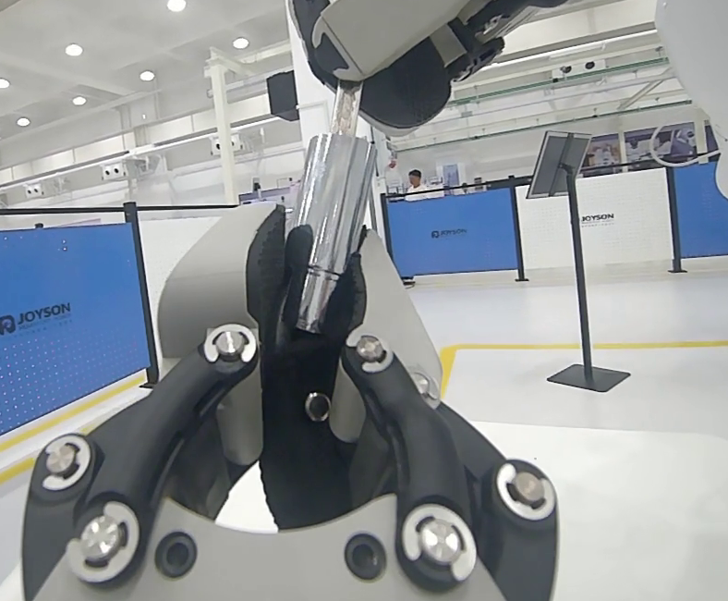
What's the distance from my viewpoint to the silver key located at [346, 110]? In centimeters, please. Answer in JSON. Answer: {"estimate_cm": 12.0}
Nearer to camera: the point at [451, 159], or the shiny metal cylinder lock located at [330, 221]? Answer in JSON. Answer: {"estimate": "shiny metal cylinder lock located at [330, 221]"}
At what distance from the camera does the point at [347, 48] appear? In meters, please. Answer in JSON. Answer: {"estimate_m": 0.111}
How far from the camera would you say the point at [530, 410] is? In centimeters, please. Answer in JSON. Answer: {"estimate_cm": 220.2}
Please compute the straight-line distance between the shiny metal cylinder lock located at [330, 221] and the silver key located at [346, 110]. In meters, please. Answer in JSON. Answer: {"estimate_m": 0.034}
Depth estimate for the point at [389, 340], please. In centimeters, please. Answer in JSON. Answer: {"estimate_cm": 10.2}
